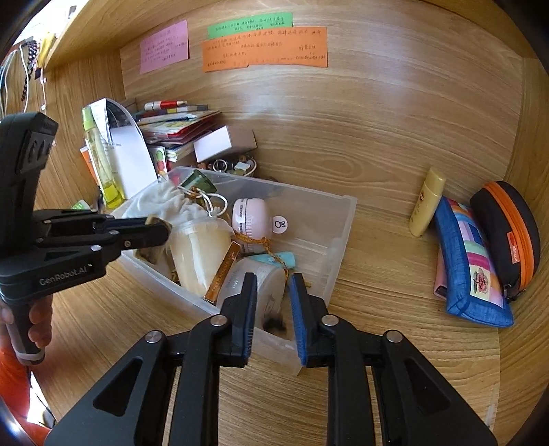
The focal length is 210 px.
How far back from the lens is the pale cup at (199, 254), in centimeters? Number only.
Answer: 16.6
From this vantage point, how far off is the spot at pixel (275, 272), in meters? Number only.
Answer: 0.156
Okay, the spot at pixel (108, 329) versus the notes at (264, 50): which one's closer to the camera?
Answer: spot at pixel (108, 329)
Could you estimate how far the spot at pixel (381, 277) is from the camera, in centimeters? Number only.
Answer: 21.9
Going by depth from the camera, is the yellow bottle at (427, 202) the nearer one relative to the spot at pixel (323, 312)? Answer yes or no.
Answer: no
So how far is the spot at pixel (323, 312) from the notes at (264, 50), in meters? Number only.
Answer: 0.329
